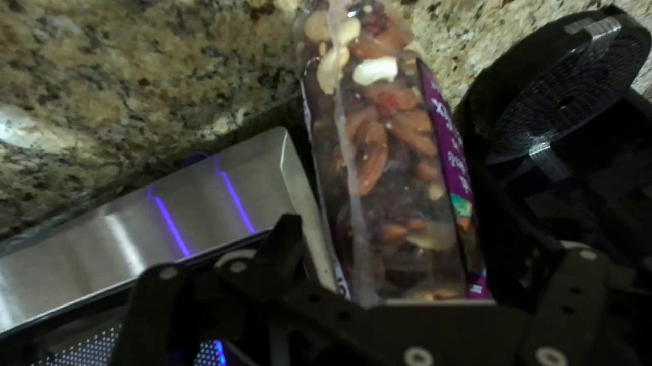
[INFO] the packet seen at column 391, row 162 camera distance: 12.9 centimetres
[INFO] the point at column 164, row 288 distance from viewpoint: 9.8 centimetres
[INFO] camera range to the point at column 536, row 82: 23.8 centimetres
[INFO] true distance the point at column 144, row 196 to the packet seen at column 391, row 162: 13.6 centimetres
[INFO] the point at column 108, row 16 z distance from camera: 14.7 centimetres
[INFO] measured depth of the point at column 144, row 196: 19.5 centimetres
